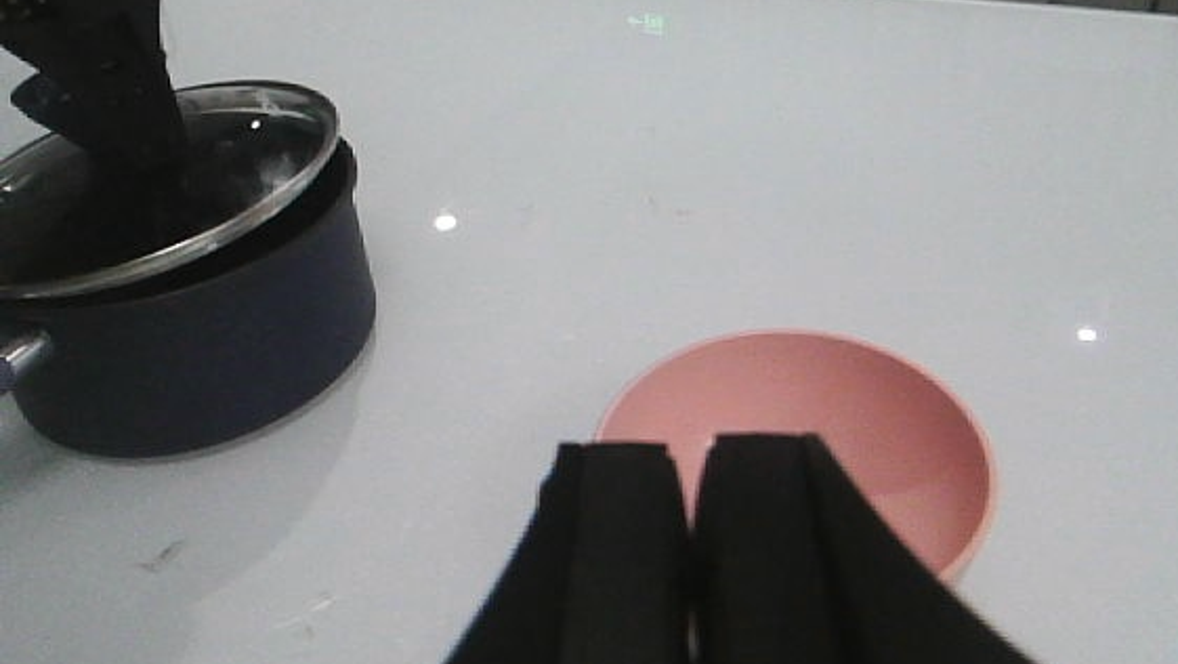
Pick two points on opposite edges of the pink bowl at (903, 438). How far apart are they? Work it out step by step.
Actual span: about 13.0 cm
Edge pixels: (633, 384), (994, 487)
Apparent span = sqrt((994 - 633)^2 + (487 - 384)^2) = 375 px
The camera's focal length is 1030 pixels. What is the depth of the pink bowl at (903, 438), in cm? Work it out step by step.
Distance = focal length * actual span / apparent span = 1030 * 13.0 / 375 = 35.7 cm
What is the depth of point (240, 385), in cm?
43.2
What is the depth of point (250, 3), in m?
0.930
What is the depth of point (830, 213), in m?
0.587
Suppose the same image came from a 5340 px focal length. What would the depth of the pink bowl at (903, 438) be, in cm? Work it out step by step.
Distance = focal length * actual span / apparent span = 5340 * 13.0 / 375 = 185.1 cm
